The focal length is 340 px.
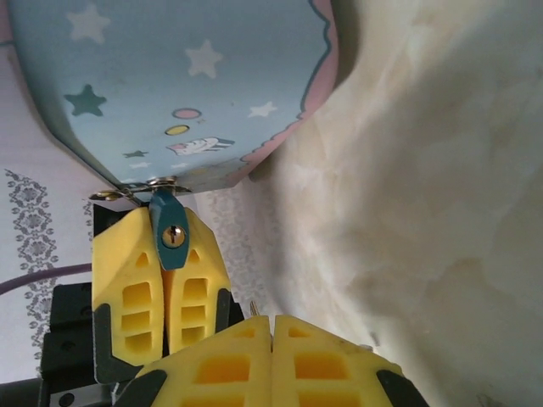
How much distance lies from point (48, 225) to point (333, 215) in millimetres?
776

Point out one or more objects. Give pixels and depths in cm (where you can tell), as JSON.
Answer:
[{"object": "key", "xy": [253, 306]}, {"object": "padlock", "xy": [173, 233], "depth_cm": 12.2}]

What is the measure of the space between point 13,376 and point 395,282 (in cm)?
81.4

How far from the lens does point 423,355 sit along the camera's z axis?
0.258ft

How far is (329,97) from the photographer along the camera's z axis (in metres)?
0.092

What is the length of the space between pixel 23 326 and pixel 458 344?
81.5 centimetres

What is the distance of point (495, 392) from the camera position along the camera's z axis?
0.060 metres

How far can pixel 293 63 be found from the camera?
6.7 cm

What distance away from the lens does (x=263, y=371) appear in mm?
64

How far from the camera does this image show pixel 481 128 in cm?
5.1

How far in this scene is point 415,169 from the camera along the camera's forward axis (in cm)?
6.7

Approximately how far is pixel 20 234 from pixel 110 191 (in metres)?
0.742

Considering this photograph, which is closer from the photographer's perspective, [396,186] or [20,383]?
[396,186]

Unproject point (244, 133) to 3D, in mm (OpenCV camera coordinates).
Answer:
(-7, -19, 87)

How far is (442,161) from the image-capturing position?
6.0 centimetres

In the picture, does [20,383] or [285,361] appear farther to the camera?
[20,383]

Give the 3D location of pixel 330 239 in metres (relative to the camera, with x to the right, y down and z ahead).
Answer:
(0.020, 0.011, 0.114)

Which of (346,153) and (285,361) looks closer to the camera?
(285,361)
